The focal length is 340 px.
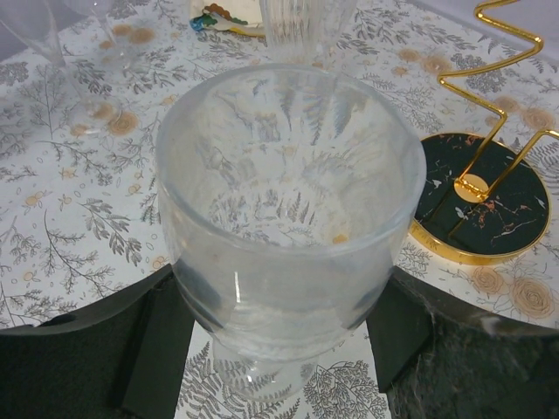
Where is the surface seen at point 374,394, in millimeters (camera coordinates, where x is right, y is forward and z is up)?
(77, 283, -151)

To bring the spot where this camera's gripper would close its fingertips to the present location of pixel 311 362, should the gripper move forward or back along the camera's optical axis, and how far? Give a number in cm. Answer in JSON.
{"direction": "forward", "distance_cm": 14.4}

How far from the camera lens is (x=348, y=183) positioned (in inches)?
4.43

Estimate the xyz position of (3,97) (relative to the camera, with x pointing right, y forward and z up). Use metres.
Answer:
(-0.387, 0.468, 0.161)

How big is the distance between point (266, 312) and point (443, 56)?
1.741 ft

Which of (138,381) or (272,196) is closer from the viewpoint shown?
(138,381)

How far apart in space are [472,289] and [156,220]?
0.33 m

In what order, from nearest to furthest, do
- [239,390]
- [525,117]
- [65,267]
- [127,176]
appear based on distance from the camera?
[239,390]
[65,267]
[127,176]
[525,117]

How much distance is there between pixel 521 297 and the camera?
31.8 cm

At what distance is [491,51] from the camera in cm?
48.7

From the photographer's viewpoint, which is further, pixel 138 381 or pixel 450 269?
pixel 450 269

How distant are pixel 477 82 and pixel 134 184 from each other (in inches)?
18.17

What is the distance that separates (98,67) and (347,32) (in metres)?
0.37

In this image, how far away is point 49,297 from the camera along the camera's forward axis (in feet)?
1.08

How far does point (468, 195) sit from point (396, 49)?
10.43 inches

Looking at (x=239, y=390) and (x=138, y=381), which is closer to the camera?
(x=138, y=381)

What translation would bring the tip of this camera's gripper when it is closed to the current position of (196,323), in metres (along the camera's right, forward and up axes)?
(-0.079, 0.164, -0.082)

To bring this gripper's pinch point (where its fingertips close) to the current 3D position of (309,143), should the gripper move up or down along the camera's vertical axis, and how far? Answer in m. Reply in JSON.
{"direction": "up", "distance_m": 0.041}

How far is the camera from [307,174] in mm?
121

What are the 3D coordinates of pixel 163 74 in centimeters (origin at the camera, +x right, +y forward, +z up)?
(-16.8, 48.1, 19.7)

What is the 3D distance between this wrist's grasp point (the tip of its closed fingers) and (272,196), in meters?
0.03

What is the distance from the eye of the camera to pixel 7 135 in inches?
17.06

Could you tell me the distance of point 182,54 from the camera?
0.50 m

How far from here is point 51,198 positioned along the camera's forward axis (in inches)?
15.15

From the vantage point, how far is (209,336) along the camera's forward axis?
1.009ft

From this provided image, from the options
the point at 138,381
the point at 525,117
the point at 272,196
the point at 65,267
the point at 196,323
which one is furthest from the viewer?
the point at 525,117

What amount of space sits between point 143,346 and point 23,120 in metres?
0.49
